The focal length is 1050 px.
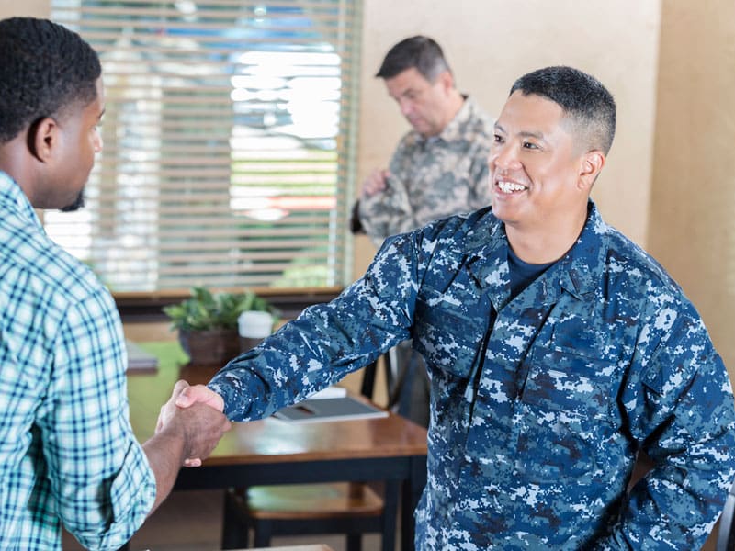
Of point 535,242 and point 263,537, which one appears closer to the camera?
point 535,242

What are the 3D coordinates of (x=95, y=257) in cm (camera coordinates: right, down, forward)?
(-119, -8, 457)

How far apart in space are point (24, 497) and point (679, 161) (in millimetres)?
4591

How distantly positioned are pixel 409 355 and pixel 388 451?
3.44 feet

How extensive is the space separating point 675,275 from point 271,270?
2059mm

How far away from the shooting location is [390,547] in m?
2.86

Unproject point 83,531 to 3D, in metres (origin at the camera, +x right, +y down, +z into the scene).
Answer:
(-0.33, 0.30, 1.23)

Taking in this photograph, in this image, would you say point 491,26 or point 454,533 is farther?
point 491,26

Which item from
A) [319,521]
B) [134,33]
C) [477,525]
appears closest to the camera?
[477,525]

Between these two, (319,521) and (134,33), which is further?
(134,33)

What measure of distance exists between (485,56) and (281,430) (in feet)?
8.97

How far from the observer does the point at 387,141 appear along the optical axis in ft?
15.6

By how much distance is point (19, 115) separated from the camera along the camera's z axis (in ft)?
3.80

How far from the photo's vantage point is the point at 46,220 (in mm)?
4458

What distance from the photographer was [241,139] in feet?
15.5

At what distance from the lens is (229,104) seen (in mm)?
4680

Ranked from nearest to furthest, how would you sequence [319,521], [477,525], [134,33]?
[477,525], [319,521], [134,33]

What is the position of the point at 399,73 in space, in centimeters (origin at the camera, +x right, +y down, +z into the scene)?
(11, -71, 365)

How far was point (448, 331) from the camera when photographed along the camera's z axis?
185cm

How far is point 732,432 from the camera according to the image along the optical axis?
5.53 ft

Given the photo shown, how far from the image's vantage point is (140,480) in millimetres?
1263

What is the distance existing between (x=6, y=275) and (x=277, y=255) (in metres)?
3.72

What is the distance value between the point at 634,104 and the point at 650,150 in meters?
0.24
